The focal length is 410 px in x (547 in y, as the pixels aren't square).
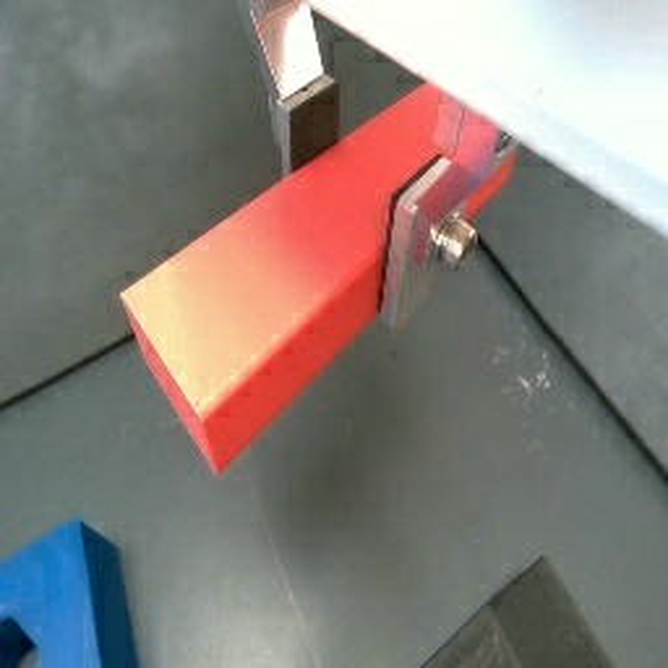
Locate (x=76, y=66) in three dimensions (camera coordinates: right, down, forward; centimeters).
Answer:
(-17.2, -14.0, 27.9)

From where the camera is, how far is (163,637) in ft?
0.78

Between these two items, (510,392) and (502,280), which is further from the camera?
(502,280)

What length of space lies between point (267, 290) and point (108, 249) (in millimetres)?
238

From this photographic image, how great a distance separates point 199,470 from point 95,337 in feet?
0.38

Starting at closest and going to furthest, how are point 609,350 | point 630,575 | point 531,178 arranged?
point 630,575 → point 609,350 → point 531,178

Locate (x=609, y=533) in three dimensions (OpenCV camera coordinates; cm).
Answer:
(18.7, 9.7, 26.7)

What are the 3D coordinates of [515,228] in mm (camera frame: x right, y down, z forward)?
(163, -70, 349)

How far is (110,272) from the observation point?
12.09 inches

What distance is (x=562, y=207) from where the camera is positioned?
1.072ft

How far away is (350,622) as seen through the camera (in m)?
0.24

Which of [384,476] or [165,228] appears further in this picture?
[165,228]

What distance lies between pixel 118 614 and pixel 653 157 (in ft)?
0.90

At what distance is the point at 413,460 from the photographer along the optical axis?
287 millimetres

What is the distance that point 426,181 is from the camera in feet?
0.39

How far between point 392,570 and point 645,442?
19.3cm

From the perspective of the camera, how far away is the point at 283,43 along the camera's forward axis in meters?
0.14

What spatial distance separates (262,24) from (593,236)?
11.45 inches

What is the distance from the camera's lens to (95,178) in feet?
0.96

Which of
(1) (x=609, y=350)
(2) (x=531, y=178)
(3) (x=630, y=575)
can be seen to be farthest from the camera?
(2) (x=531, y=178)

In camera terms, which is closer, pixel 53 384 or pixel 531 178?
pixel 53 384

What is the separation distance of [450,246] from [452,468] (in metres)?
0.19

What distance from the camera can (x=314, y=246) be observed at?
13.1 cm
